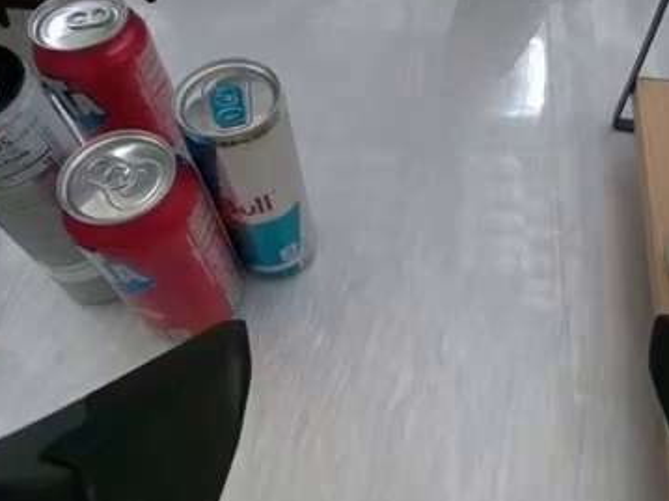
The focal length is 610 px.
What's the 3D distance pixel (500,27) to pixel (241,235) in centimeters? 31.0 cm
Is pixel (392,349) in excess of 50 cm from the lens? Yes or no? No
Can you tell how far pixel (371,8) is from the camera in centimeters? 52.9 cm
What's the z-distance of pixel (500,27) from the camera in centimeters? 50.3 cm
